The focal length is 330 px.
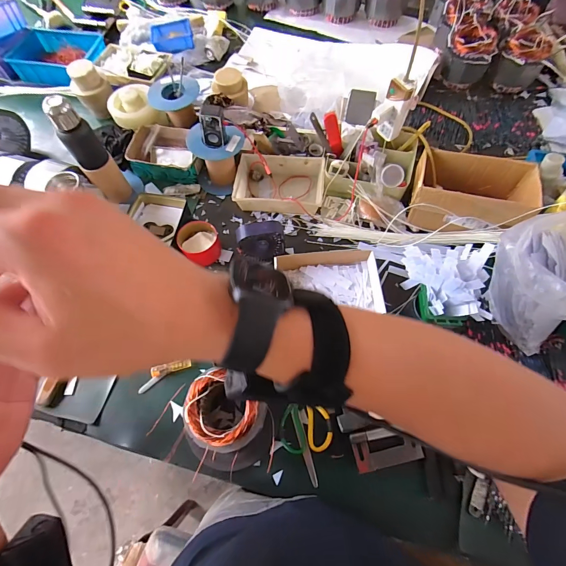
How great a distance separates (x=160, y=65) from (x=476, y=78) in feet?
3.50

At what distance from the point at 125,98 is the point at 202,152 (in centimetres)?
34.9

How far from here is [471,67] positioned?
1.09 meters

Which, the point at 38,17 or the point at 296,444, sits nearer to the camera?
the point at 296,444

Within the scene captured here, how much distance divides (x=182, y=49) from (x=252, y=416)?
1309 mm

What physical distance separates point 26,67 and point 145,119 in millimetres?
596

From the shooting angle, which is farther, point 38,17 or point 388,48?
point 38,17

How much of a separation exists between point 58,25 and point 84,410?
5.137 feet

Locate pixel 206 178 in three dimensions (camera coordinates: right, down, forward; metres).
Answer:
(-0.236, -0.322, 1.023)

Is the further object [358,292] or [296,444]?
[358,292]

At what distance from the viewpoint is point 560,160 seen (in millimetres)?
856

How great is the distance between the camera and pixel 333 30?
1361 millimetres

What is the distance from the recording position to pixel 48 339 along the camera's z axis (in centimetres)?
13.3

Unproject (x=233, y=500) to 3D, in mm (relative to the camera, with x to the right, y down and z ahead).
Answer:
(-94, 412, 629)

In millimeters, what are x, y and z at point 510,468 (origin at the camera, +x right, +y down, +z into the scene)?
(138, 113, 202)

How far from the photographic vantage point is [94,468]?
1351mm

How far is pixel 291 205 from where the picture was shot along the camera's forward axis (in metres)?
0.92

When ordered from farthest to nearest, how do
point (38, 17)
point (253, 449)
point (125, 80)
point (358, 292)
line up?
point (38, 17) > point (125, 80) > point (358, 292) > point (253, 449)

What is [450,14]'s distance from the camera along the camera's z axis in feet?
3.69

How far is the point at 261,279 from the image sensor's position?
2.731ft

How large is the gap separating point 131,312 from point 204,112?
0.82 metres

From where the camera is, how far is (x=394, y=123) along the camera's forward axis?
84.8 cm

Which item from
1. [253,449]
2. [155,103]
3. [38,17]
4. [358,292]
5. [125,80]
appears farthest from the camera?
[38,17]
